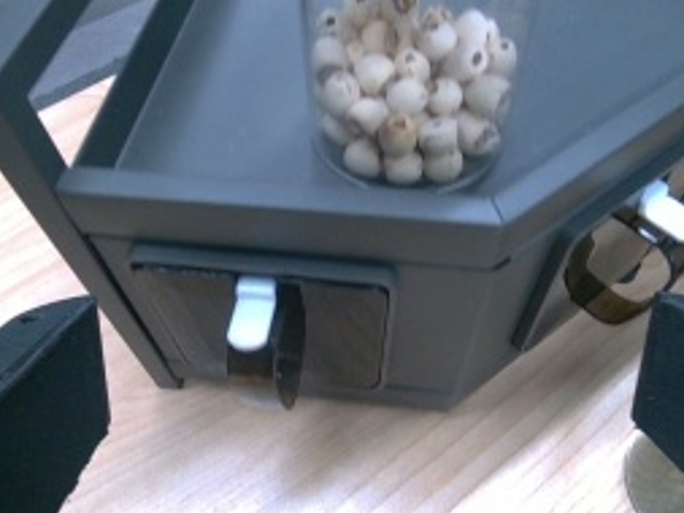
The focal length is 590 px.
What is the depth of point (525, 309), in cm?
20.7
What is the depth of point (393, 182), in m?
0.170
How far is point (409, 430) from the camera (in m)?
0.248
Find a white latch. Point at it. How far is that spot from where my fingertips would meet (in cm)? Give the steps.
Where the fingertips would meet: at (355, 323), depth ≈ 11.4 cm
White latch: at (247, 336), depth ≈ 17.1 cm
Forward = object depth - fingertip depth = 17.1 - 11.4 = 5.7 cm
Right of the fingertips ≈ -2.7 cm
Down from the fingertips ≈ 0.7 cm
Total distance = √(forward² + right² + down²) = √(5.7² + (-2.7)² + 0.7²) = 6.3 cm
